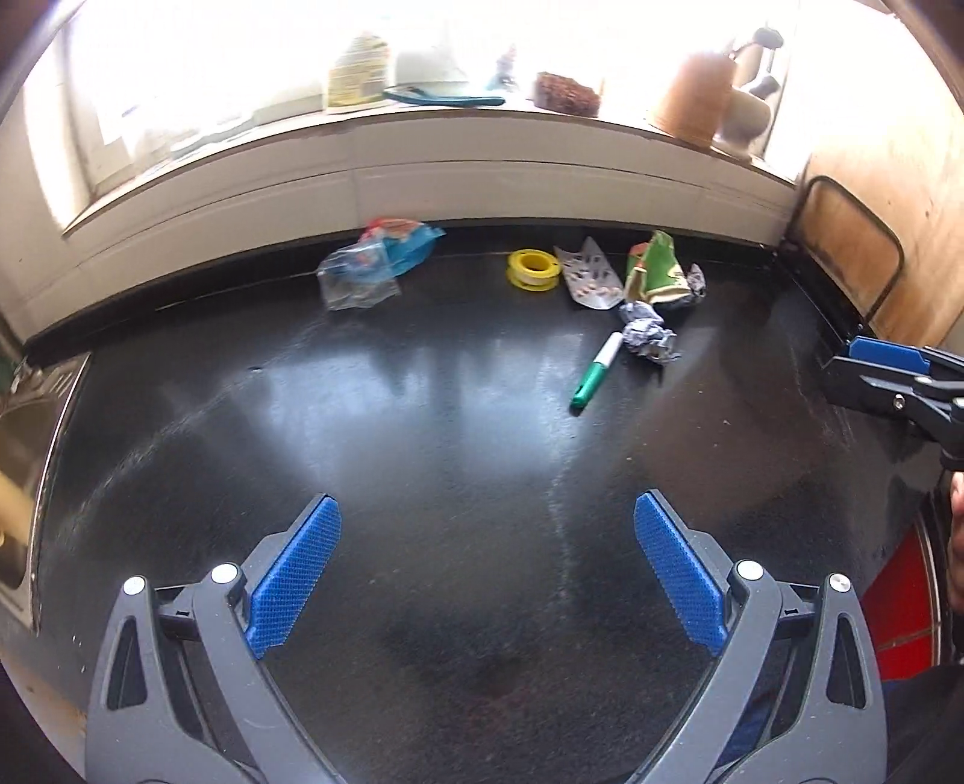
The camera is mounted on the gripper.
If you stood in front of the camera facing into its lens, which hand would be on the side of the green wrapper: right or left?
left

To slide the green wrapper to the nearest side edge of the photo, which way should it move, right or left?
right

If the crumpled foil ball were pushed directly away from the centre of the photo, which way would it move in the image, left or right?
right

